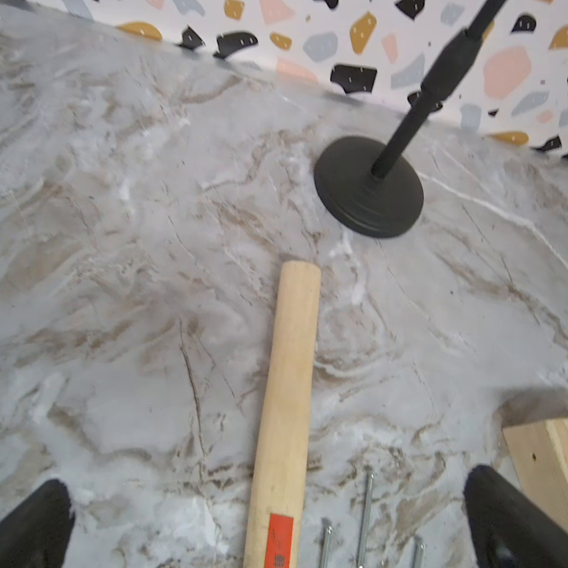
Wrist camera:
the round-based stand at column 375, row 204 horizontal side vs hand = right
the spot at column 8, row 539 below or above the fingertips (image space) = below
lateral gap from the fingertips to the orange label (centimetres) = right 1.6
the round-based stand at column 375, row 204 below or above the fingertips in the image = above
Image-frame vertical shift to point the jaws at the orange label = down
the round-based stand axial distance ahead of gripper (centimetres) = 28.1
